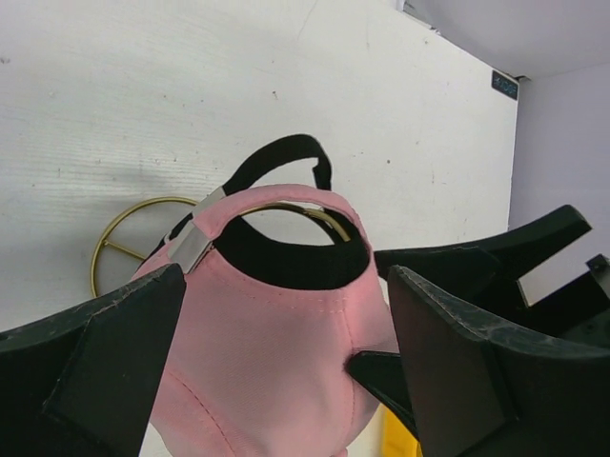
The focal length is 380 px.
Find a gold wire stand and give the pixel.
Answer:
[111,228]

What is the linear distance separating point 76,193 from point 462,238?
0.609m

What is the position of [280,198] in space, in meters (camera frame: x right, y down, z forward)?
(-0.008, -0.016, 0.176)

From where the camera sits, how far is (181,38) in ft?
1.186

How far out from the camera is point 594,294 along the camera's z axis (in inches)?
7.47

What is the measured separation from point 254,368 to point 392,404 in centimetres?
6.3

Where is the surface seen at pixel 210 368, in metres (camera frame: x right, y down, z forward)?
(-0.040, 0.063, 0.171)

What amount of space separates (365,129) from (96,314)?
475 mm

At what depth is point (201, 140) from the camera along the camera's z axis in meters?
0.381

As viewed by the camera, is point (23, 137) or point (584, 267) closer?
point (23, 137)

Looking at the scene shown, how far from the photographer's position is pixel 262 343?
0.166 metres

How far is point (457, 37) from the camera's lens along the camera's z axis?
633mm

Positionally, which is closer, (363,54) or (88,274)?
(88,274)

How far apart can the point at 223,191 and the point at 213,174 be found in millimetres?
217

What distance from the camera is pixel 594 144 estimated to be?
709mm

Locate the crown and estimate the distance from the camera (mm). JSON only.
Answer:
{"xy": [276, 352], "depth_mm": 166}

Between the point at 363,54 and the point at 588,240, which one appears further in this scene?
the point at 588,240

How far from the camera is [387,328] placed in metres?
0.187

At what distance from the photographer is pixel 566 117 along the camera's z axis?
74.6 centimetres
